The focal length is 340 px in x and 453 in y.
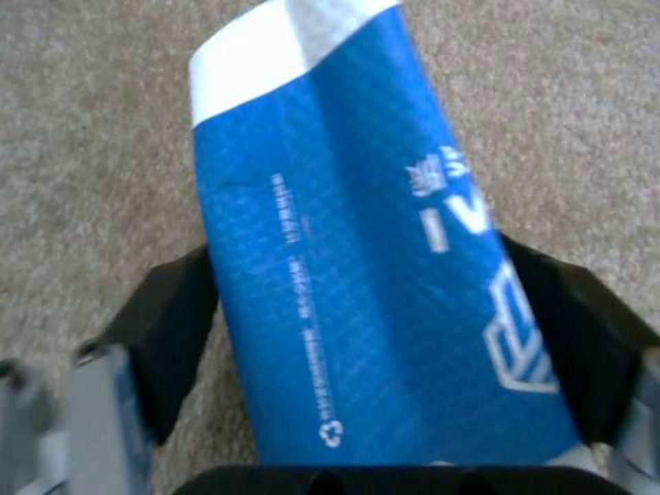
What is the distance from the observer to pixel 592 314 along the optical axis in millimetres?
80

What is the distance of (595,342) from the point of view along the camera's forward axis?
7.9 centimetres

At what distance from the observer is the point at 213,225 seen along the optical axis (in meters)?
0.10

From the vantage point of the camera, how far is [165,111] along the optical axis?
16.4 centimetres

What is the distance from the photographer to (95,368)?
2.60 inches

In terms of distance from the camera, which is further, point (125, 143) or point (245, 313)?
point (125, 143)

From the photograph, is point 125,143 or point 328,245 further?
point 125,143

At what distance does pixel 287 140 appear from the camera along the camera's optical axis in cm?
10.0

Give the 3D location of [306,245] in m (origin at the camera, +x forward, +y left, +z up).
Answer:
(0.097, 0.007, 0.000)

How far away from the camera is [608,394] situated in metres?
0.08

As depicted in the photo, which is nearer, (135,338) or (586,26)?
(135,338)

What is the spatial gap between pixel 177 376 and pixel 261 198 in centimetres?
4.4

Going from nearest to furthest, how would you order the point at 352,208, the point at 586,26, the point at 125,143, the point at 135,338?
the point at 135,338 < the point at 352,208 < the point at 125,143 < the point at 586,26

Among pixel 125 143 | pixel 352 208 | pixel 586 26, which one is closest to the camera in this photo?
pixel 352 208

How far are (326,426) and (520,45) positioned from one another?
0.767 feet

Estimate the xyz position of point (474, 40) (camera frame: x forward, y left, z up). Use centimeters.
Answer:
(22.1, -9.5, 10.3)

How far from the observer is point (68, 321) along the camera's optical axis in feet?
0.39

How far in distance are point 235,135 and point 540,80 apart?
0.20 metres

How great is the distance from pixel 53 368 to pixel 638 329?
169 mm

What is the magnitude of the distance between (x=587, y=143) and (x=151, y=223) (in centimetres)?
23.1

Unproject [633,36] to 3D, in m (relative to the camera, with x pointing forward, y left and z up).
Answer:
(0.247, -0.226, 0.117)

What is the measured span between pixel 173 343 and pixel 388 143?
0.225ft

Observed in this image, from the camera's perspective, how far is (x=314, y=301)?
0.10 meters
